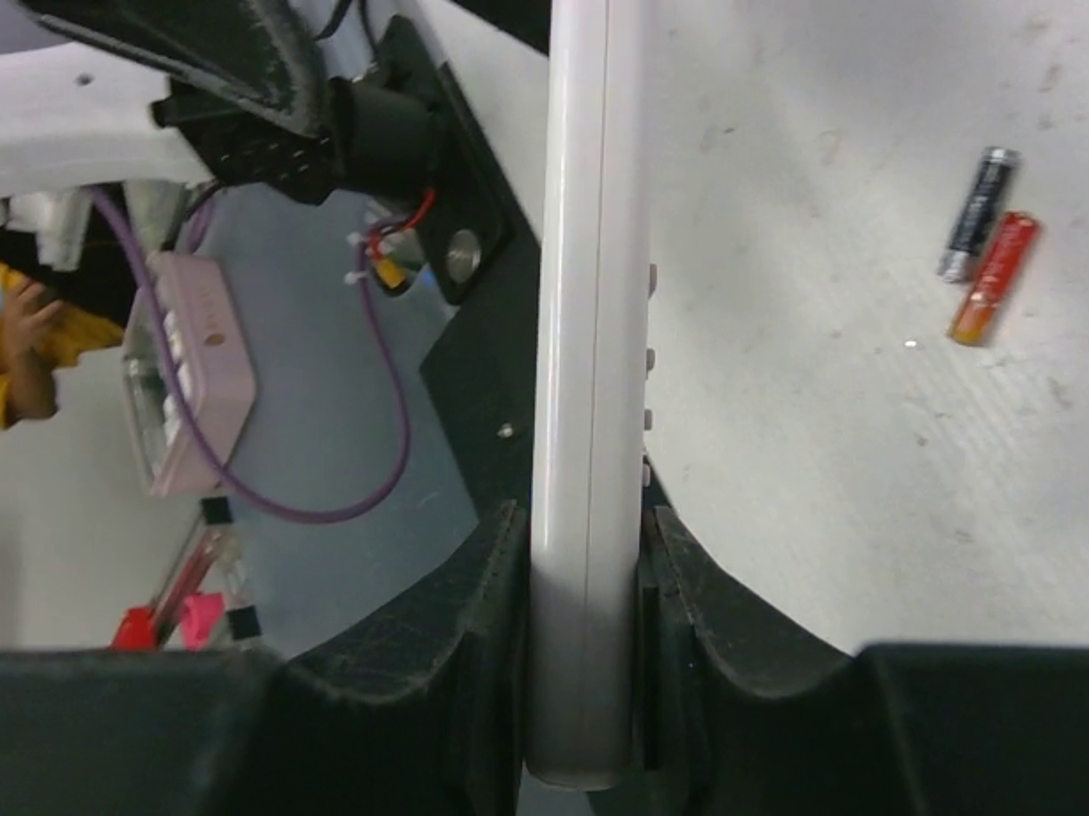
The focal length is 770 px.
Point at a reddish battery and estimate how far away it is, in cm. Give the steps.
Location: (1003, 264)
Opposite edges: (962, 344), (1027, 214)
Size in the image = √((1027 − 962)² + (344 − 214)²) = 145 px
True size ≈ 4.3 cm
Depth = focal length × true size ÷ size in the image = 770 × 4.3 ÷ 145 = 22.8 cm
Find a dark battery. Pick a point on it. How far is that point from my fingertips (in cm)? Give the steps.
Where the fingertips would meet: at (582, 518), depth ≈ 14.9 cm
Dark battery: at (997, 167), depth ≈ 23.8 cm
Forward = object depth − fingertip depth = 23.8 − 14.9 = 8.9 cm
Right of the fingertips ≈ 12.8 cm
Down from the fingertips ≈ -9.8 cm
Total distance = √(forward² + right² + down²) = √(8.9² + 12.8² + (-9.8)²) = 18.4 cm
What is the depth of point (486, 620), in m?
0.089
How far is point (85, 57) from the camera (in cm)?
36.3
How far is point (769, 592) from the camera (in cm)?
31.1
